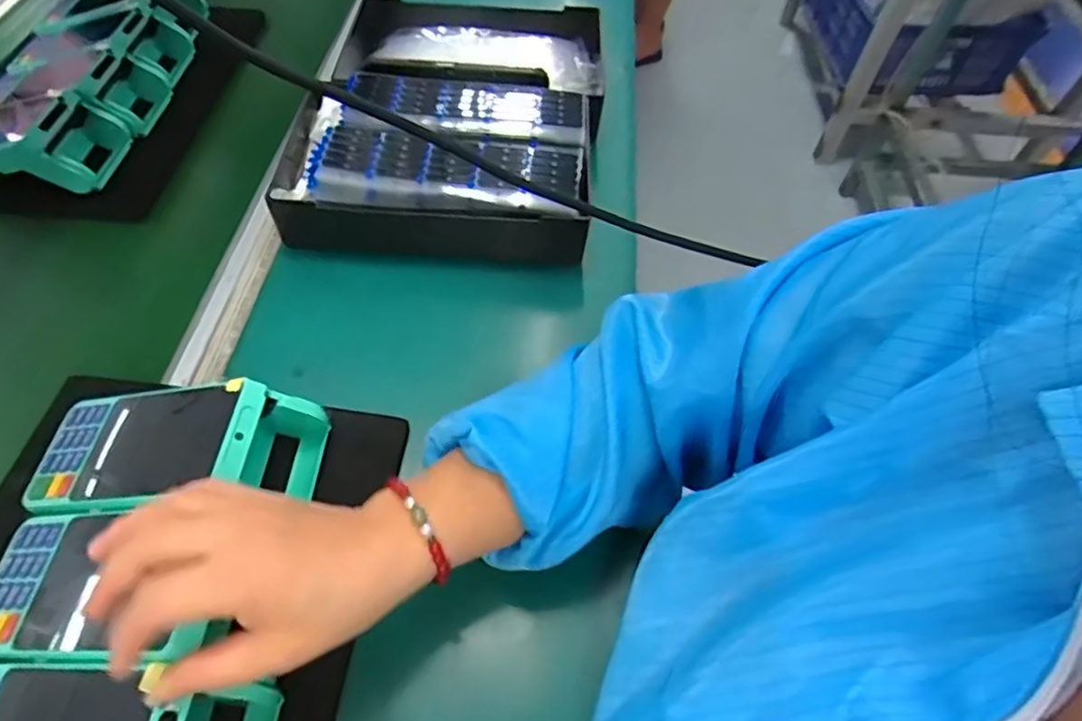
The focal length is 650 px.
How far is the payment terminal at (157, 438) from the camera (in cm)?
39.2
